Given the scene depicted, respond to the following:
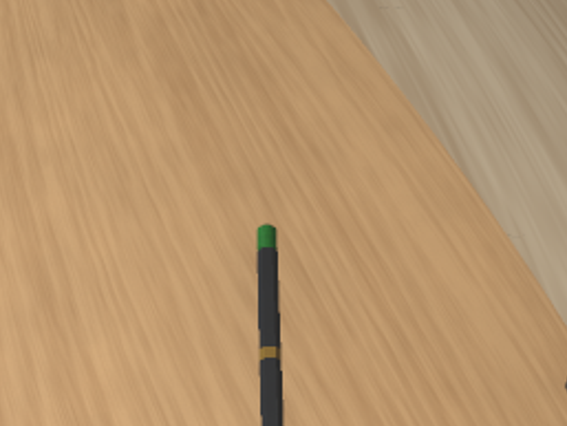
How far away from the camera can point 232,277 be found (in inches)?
8.65

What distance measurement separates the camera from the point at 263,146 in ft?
0.827

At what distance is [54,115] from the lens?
26.0cm

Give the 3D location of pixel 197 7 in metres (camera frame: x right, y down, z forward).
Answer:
(-0.048, -0.115, 0.301)

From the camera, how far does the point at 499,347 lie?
0.677 ft

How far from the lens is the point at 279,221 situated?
0.763 ft

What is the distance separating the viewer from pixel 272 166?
0.247m

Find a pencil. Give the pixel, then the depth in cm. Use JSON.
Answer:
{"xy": [270, 354], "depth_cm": 19.7}

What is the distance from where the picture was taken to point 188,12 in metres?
0.299

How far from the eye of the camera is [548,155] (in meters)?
0.256

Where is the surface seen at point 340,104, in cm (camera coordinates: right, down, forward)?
(2.7, -5.1, 26.6)
